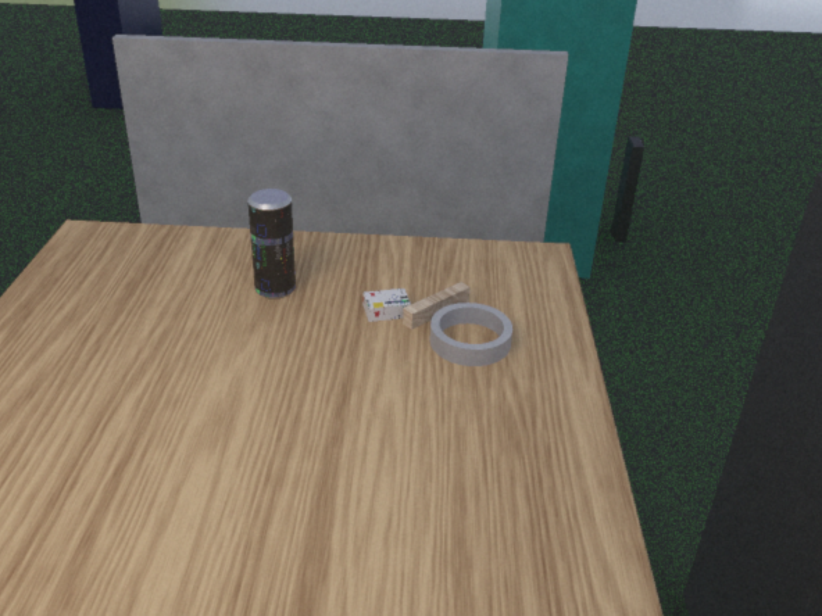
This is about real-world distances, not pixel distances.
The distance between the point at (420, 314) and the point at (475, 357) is 9.9 cm.
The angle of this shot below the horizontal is 34 degrees.
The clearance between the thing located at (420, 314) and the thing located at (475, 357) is 1.3 cm.
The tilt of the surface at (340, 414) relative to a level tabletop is 0 degrees.
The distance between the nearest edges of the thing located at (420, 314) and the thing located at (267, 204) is 15.4 cm.
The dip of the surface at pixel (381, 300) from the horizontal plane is 2 degrees.
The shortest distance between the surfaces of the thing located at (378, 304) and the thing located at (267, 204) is 9.3 cm.
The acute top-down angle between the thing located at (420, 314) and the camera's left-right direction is 41 degrees.
